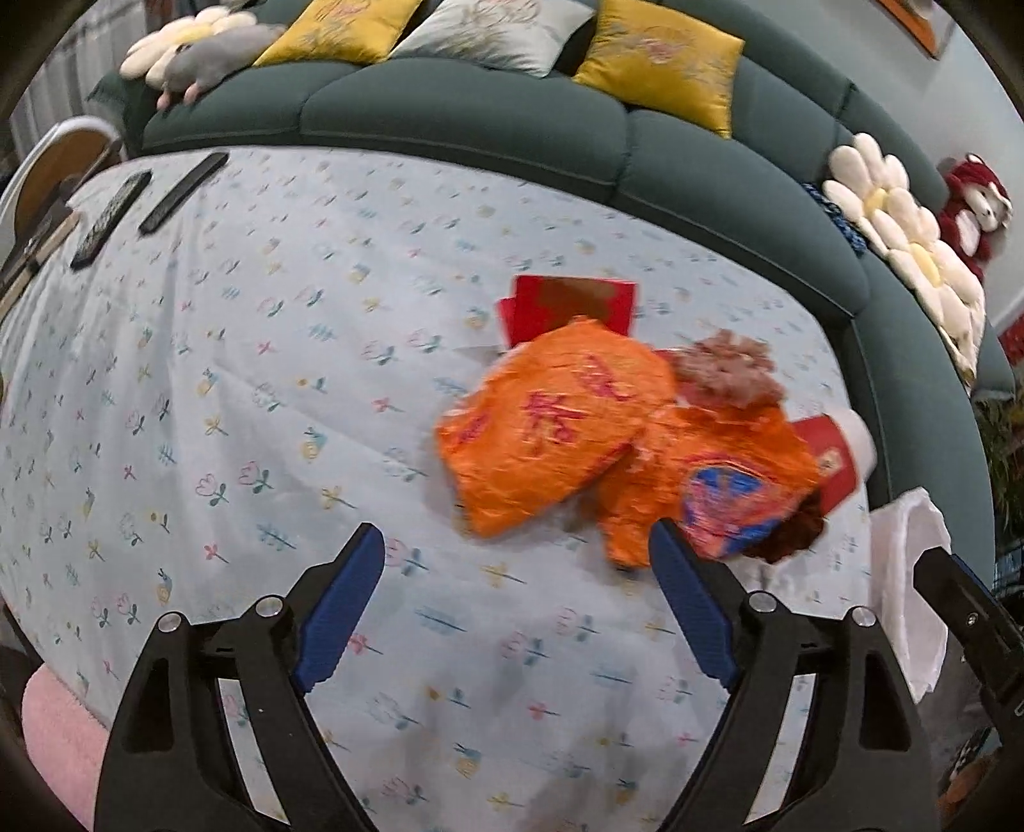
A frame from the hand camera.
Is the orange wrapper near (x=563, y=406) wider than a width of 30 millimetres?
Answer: Yes.
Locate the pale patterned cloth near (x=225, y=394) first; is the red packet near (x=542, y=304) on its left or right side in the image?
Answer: Right.
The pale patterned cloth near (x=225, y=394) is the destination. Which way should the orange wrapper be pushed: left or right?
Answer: Left.
